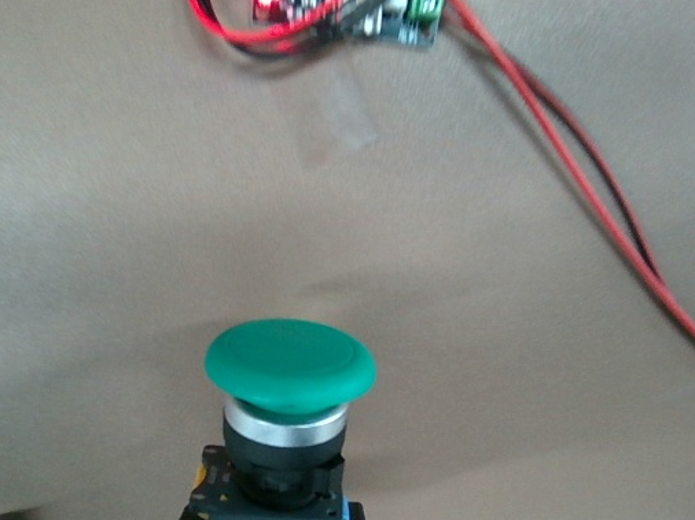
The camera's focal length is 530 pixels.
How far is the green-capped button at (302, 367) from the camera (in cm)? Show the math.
Real span ≈ 4.3 cm
Edges: (206, 357), (376, 376)
Span in the image = √((376 − 206)² + (376 − 357)²) = 171 px
Depth = focal length × real span ÷ span in the image = 530 × 4.3 ÷ 171 = 13.3 cm
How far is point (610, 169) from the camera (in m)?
0.158
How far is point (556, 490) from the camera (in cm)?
19.2
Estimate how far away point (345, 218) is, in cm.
15.9
